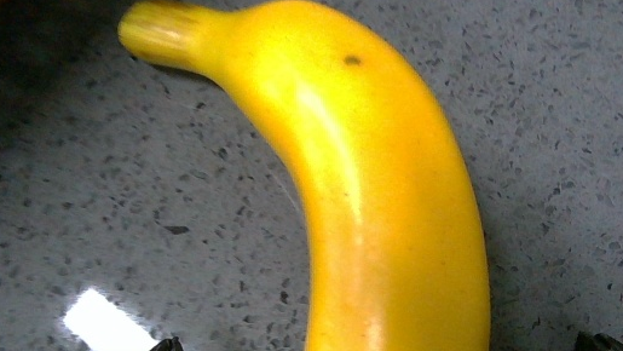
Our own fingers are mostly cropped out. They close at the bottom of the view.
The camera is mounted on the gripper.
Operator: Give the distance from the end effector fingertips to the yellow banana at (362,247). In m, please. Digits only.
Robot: 0.023
